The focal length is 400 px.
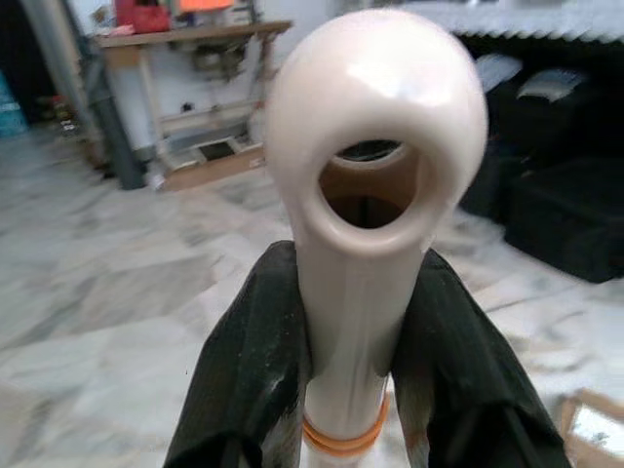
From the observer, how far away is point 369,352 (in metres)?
0.08

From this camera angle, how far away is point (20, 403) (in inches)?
37.11

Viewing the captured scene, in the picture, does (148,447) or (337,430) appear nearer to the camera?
(337,430)

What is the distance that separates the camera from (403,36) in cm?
5.6

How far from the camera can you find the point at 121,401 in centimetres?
93.2

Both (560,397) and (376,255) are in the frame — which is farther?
(560,397)

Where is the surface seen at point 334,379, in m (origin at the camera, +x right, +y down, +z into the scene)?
(0.004, 0.031, 0.083)

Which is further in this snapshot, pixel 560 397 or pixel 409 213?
pixel 560 397

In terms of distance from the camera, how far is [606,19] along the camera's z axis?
1.26m

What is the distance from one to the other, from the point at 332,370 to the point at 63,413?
1089 millimetres

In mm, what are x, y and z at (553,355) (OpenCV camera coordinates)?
(591, 303, 985)

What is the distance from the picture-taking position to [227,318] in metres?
0.07

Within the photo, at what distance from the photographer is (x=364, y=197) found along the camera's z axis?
68 millimetres

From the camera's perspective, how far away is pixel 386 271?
0.06 m

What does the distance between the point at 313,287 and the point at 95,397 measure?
3.575 ft

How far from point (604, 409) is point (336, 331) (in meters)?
1.07

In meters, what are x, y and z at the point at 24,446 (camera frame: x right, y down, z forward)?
(-0.628, 0.458, 0.860)

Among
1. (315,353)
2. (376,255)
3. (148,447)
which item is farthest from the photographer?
(148,447)

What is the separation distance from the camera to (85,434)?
2.865ft

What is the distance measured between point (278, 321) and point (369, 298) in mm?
15

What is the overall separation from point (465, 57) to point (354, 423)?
0.08 meters

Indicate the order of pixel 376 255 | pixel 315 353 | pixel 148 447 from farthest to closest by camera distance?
pixel 148 447 > pixel 315 353 > pixel 376 255
